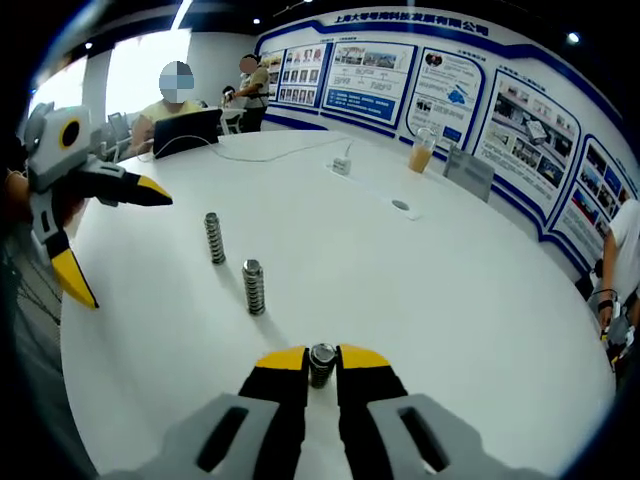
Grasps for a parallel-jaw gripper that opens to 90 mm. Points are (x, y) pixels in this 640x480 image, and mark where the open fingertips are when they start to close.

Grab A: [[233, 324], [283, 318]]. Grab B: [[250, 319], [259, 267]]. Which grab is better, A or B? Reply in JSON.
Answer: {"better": "B", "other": "misses"}

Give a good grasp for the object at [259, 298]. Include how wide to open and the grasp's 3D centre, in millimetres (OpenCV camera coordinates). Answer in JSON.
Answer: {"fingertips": [[232, 292], [277, 289]], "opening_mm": 37, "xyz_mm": [-55, 35, 160]}

